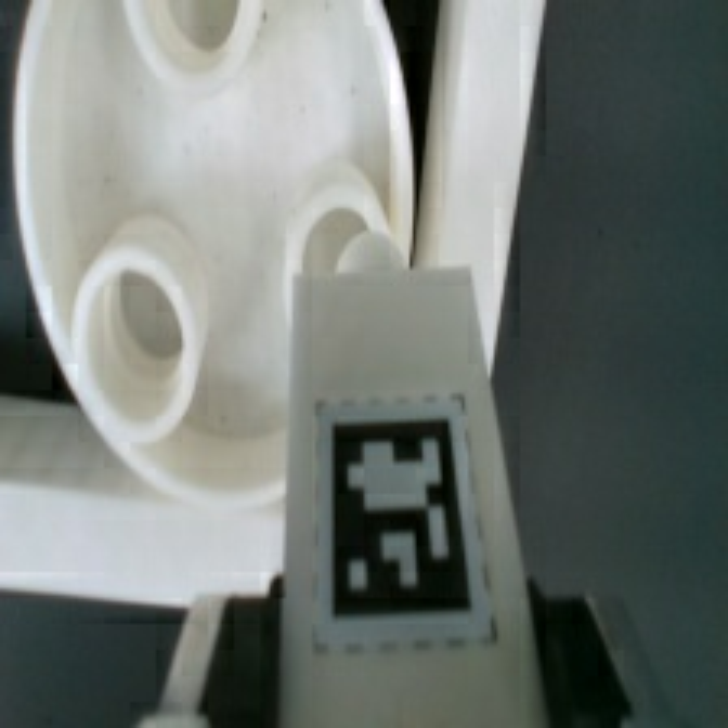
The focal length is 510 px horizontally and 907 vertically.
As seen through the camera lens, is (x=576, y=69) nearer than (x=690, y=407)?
Yes

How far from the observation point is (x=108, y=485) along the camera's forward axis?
15.3 cm

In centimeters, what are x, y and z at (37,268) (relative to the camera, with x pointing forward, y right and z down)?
(13.4, -8.7, -1.3)

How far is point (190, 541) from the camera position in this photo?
15.5 centimetres

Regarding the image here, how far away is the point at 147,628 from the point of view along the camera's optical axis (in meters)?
0.192

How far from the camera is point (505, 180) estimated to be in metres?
0.139

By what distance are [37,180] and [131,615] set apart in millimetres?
98

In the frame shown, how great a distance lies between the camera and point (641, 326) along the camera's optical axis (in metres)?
0.188

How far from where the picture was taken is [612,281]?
183mm

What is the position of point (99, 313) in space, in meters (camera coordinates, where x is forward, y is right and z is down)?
(0.144, -0.075, -0.007)

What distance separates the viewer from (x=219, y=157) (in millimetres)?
155

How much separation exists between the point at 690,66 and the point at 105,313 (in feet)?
0.619

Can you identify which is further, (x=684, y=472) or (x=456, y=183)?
(x=684, y=472)

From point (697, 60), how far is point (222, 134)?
6.04 inches

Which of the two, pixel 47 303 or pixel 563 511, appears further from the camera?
pixel 563 511

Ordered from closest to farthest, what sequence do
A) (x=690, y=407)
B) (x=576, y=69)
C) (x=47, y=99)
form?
1. (x=47, y=99)
2. (x=576, y=69)
3. (x=690, y=407)

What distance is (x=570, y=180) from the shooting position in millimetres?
173

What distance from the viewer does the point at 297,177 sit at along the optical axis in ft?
0.519

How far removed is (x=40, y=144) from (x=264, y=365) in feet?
0.228

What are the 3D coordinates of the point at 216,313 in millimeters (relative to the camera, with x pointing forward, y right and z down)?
(164, -49, -8)

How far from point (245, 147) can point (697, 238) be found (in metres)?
0.157

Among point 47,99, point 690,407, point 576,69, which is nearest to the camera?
point 47,99

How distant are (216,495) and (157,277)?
4.0cm
